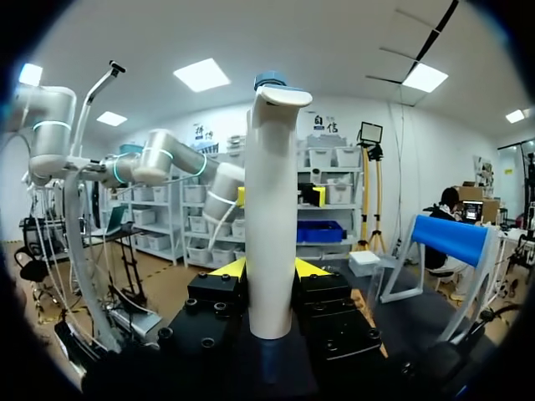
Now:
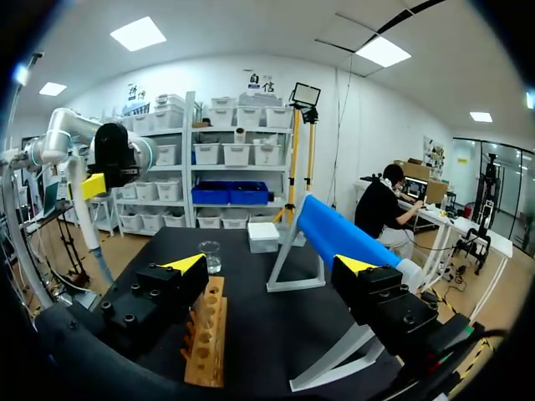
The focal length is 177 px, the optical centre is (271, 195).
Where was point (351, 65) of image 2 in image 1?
[401, 97]
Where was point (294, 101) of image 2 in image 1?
[362, 140]
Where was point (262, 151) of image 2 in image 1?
[336, 190]
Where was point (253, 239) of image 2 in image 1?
[359, 263]
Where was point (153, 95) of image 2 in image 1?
[222, 136]
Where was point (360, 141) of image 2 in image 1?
[419, 173]
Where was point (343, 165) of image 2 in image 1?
[406, 199]
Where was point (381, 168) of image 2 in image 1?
[440, 195]
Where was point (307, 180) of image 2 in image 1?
[376, 216]
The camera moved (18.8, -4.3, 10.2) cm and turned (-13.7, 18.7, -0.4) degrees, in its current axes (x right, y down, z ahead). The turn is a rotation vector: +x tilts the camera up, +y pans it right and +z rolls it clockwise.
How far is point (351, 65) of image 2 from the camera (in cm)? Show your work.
Same point in image 1: (401, 97)
Lens distortion: too large to triangulate
Estimated depth ~ 200.8 cm
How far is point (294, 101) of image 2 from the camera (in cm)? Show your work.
Same point in image 1: (362, 140)
Lens distortion: too large to triangulate
Estimated depth ~ 156.0 cm
